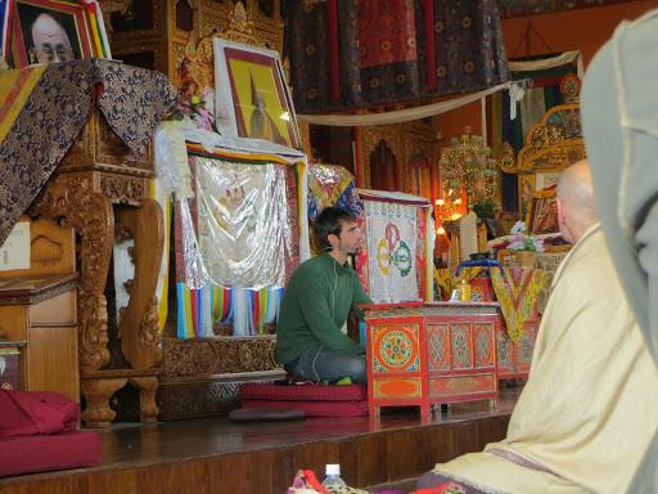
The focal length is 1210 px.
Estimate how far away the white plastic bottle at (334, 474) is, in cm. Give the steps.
Endpoints: (322, 483), (346, 483)
Physical span ≈ 6.3 cm
Span in pixels = 346 − 322 = 24 px
Distance = focal length × physical span ÷ span in pixels = 1210 × 6.3 ÷ 24 = 317.6 cm
